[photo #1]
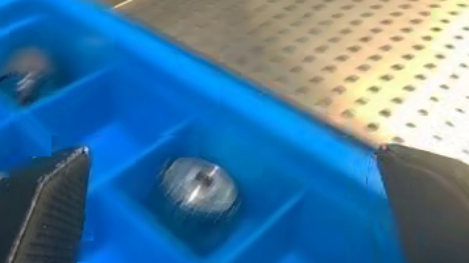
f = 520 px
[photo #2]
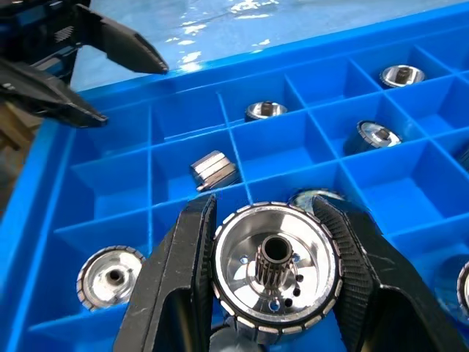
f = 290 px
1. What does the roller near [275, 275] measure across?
3.4 centimeters wide.
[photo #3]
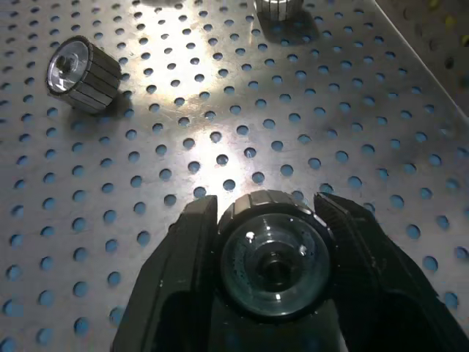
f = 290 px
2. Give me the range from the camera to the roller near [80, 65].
The depth is 15.2 centimeters.
